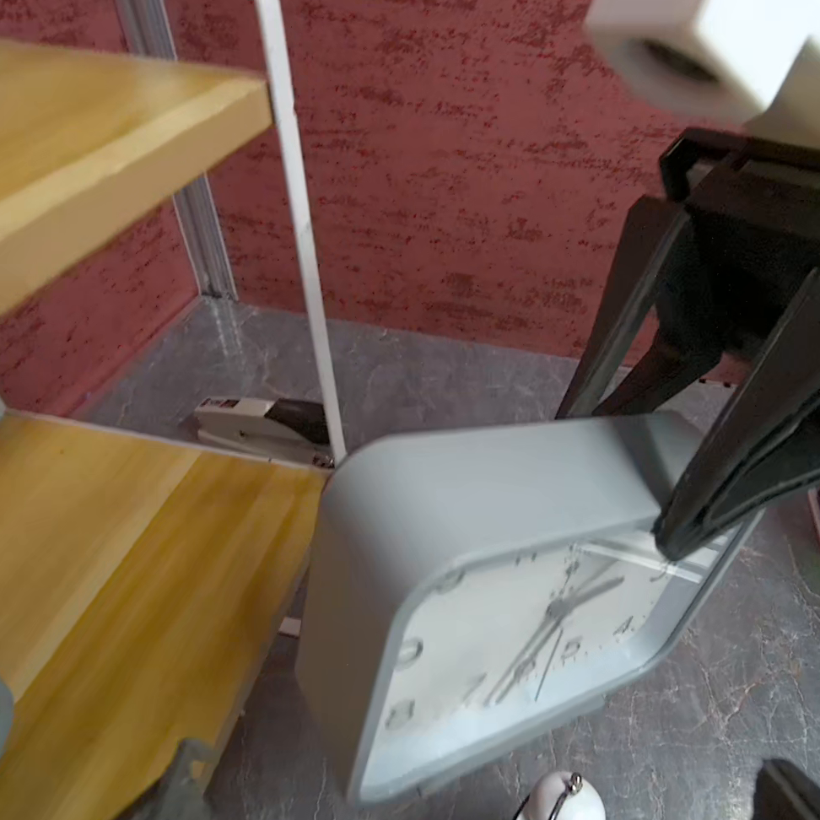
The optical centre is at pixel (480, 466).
> Report the 3D vector pointing from the gripper's fingertips to the grey clock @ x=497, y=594. Axes: x forward, y left, z up. Units: cm.
(6.5, -0.5, 1.8)
> Using the camera's axis convention (x forward, y left, z up), give the vector in cm that goes from the gripper's fingertips to the grey casing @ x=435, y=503.
(3.6, 1.0, 4.3)
